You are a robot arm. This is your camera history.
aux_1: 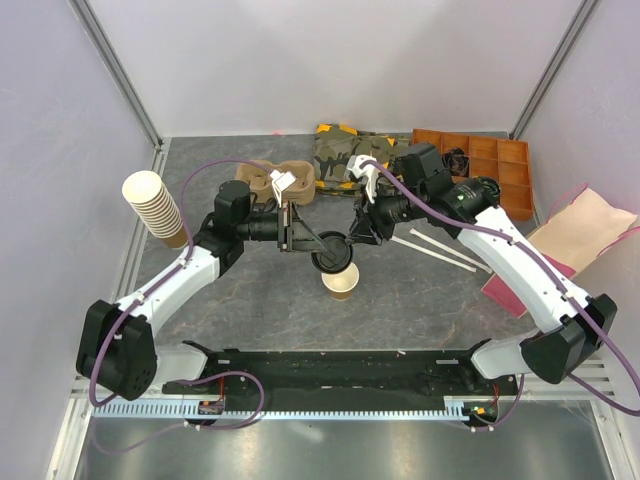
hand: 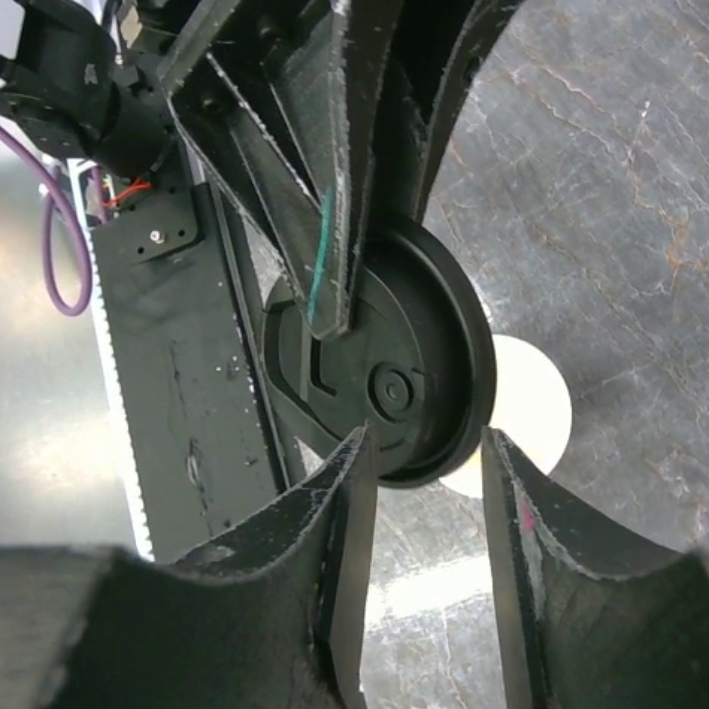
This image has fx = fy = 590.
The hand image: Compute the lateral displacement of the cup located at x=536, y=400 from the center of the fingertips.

0.057 m to the right.

